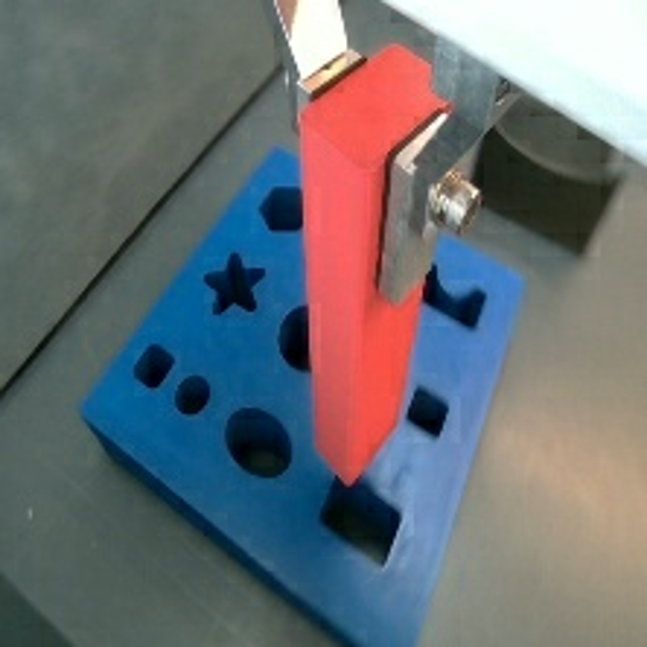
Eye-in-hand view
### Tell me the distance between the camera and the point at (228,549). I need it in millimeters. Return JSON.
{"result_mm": 283}

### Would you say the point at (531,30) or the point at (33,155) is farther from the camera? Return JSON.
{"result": "point at (33,155)"}

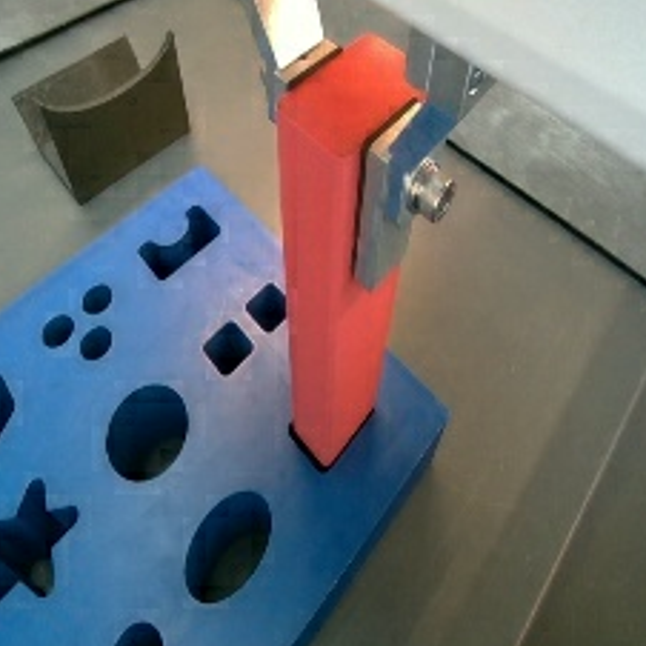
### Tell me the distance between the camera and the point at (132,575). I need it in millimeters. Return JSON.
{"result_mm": 204}

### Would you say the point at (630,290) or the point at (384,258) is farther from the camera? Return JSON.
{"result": "point at (630,290)"}

